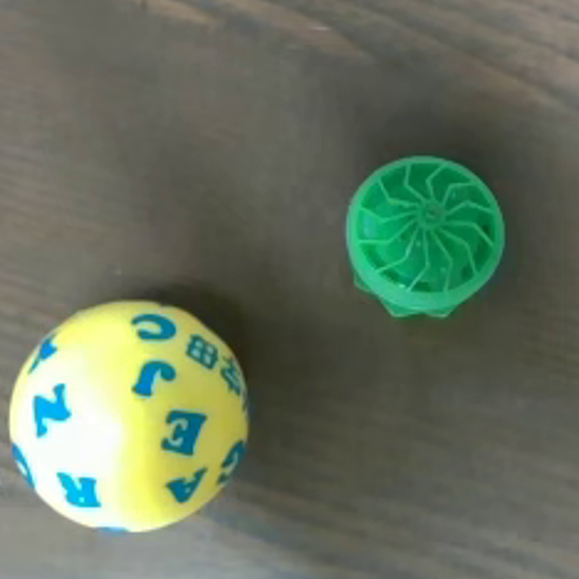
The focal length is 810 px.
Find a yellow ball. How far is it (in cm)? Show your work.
Position in the image: (129, 392)
Edges: (11, 416), (246, 416)
Apparent span = 246 - 11 = 235 px
Physical span ≈ 6.2 cm
Depth = focal length * physical span / apparent span = 810 * 6.2 / 235 = 21.4 cm
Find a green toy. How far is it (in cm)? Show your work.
Position in the image: (426, 233)
Edges: (347, 236), (503, 236)
Apparent span = 503 - 347 = 156 px
Physical span ≈ 5.0 cm
Depth = focal length * physical span / apparent span = 810 * 5.0 / 156 = 26.0 cm
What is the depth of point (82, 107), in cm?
28.8
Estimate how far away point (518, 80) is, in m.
0.304
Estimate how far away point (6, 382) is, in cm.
26.5
